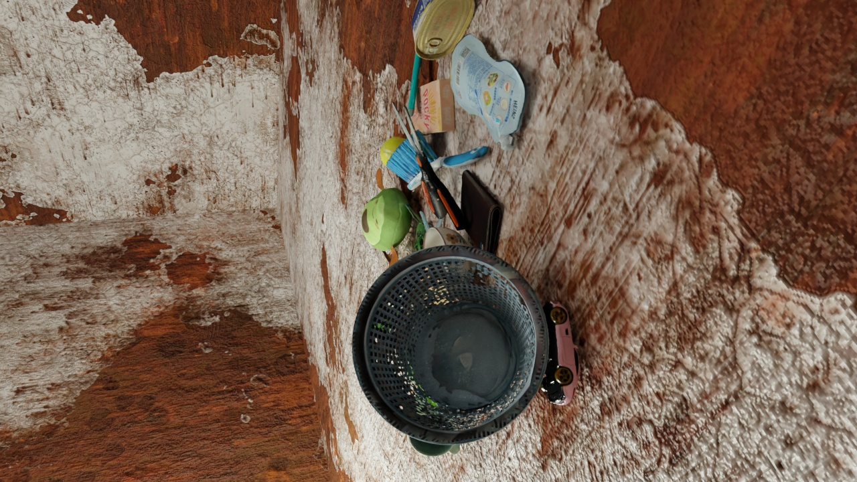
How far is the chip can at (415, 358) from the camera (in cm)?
110.7
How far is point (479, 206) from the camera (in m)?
0.915
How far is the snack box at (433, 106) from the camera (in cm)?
106.0
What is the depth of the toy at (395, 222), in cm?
128.0
